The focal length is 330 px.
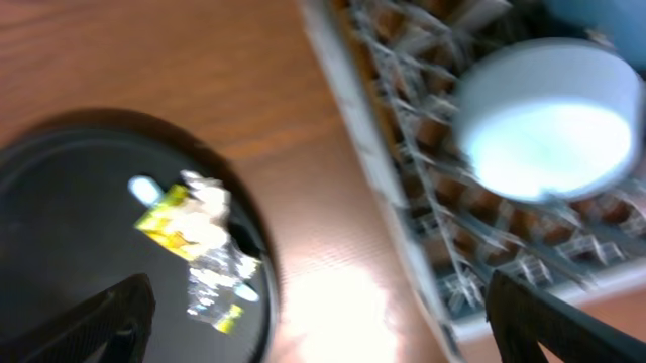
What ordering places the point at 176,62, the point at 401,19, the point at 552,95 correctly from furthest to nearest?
the point at 176,62 > the point at 401,19 > the point at 552,95

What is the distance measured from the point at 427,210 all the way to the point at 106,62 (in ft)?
1.148

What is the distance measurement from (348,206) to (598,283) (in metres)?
0.237

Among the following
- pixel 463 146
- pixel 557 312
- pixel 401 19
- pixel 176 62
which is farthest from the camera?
pixel 176 62

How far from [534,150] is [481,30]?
0.131 metres

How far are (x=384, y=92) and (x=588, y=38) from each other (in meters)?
0.147

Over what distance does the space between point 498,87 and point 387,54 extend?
11.1cm

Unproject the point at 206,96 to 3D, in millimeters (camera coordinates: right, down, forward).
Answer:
(-113, -83, 324)

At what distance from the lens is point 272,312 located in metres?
0.335

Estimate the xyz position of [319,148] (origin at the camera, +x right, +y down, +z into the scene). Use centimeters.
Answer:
(0.0, -3.1, 32.5)

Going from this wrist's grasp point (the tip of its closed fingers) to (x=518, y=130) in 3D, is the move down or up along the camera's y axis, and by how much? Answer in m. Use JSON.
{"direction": "up", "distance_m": 0.066}

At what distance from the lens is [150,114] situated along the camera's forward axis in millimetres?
331

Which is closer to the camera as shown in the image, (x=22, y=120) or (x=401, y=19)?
(x=401, y=19)

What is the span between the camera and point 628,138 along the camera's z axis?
7.57 inches

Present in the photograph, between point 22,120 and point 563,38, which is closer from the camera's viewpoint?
point 563,38

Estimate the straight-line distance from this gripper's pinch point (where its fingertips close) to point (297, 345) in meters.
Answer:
0.306

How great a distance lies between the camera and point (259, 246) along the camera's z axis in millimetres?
323

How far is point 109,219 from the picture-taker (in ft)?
1.140

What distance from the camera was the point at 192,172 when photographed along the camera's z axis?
30.6 cm

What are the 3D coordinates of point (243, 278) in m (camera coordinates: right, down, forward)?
(-0.075, 0.098, 0.324)

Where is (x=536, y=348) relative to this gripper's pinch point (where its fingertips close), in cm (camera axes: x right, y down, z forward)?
(5.2, 0.6, -1.7)

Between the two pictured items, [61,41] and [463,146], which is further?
[61,41]

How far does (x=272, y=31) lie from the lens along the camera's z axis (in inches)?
12.22

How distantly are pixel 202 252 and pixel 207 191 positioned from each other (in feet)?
0.212

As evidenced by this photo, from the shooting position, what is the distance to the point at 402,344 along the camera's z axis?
352mm

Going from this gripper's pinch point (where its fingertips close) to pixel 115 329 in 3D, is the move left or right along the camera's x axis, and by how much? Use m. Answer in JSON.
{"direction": "left", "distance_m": 0.049}

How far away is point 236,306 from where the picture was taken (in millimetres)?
323
